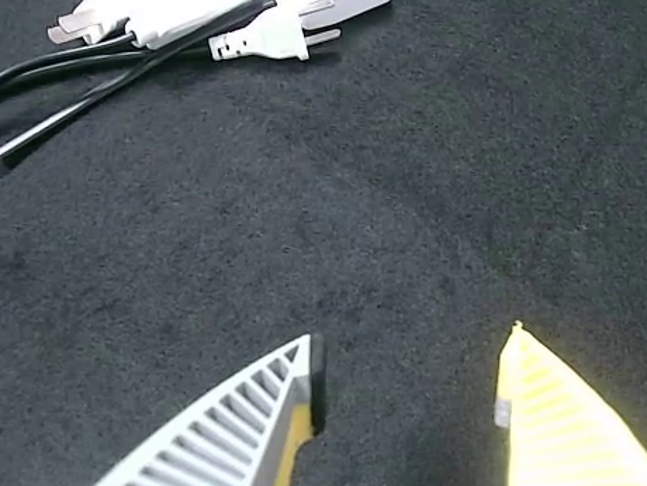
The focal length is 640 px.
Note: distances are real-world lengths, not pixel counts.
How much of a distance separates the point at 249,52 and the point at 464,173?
0.329ft

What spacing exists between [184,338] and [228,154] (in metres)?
0.073

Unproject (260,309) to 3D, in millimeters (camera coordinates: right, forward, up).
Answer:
(-19, 200, -21)

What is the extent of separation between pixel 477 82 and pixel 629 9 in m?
0.097

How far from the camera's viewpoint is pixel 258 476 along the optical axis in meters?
0.096

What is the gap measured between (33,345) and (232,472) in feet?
0.389

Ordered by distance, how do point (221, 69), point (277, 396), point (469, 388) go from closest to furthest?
point (277, 396)
point (469, 388)
point (221, 69)

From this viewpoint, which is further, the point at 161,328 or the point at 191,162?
the point at 191,162

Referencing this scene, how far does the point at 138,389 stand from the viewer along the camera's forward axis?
7.28 inches

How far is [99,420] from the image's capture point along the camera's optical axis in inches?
7.07

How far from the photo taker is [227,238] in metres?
0.214

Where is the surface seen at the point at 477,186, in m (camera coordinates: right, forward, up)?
(0.056, 0.232, 0.021)

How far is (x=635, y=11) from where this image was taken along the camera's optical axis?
0.970 feet

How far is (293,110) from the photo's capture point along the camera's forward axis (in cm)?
24.7

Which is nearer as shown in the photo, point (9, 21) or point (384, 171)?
point (384, 171)

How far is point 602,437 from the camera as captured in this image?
0.096 m

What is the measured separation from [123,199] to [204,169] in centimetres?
2.9

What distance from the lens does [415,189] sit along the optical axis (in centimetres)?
22.9

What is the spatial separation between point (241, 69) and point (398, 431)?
153 mm

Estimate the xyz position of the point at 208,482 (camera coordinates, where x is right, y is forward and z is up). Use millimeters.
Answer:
(-16, 93, -34)

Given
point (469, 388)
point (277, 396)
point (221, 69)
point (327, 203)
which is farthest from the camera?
point (221, 69)

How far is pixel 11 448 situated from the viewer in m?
0.174

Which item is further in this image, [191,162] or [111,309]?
[191,162]
